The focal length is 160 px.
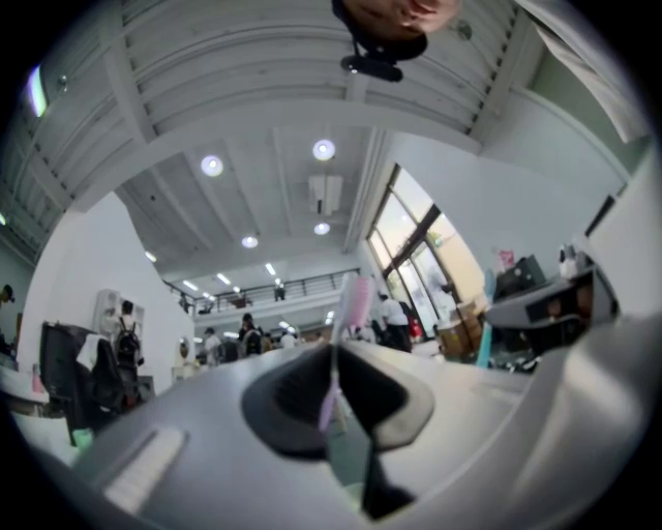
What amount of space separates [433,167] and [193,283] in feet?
29.636

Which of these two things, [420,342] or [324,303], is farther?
[324,303]

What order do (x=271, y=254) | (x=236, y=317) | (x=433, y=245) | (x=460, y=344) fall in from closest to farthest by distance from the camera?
1. (x=460, y=344)
2. (x=433, y=245)
3. (x=236, y=317)
4. (x=271, y=254)

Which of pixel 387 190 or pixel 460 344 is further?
pixel 387 190

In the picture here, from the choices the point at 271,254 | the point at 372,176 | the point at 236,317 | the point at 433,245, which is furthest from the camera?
the point at 271,254

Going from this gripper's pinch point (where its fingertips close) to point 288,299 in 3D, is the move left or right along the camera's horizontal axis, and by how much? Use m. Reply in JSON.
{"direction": "left", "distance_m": 1.624}

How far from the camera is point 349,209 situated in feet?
20.366

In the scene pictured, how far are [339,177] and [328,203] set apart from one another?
97.7 cm

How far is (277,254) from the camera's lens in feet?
21.029

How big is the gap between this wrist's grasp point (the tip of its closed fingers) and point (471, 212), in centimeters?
289.0

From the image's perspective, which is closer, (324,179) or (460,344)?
(460,344)

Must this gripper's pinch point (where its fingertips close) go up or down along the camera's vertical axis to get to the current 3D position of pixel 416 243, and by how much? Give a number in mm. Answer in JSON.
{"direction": "up", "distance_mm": 597}

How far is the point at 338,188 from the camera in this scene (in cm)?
470.3

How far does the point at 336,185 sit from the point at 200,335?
279.64 inches

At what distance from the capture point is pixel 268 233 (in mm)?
6397

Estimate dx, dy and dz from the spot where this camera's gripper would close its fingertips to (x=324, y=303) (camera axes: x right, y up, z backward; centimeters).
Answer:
(-29.4, -141.0, -563.7)

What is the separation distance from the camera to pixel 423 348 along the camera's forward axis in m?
2.981

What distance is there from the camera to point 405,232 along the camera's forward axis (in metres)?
3.972

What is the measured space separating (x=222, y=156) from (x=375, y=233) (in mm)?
5668

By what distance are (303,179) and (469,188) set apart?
4.574 m

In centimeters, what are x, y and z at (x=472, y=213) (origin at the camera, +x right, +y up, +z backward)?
(215.7, 79.1, -184.3)

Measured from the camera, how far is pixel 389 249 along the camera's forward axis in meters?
4.954

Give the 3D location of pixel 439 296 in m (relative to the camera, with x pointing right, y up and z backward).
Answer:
(2.499, -0.735, -3.170)

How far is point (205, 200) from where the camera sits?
13.930 ft

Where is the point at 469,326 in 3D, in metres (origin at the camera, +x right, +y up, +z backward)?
(2.071, -0.930, -1.803)

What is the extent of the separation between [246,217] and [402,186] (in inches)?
216.65

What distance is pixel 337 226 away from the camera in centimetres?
688.4
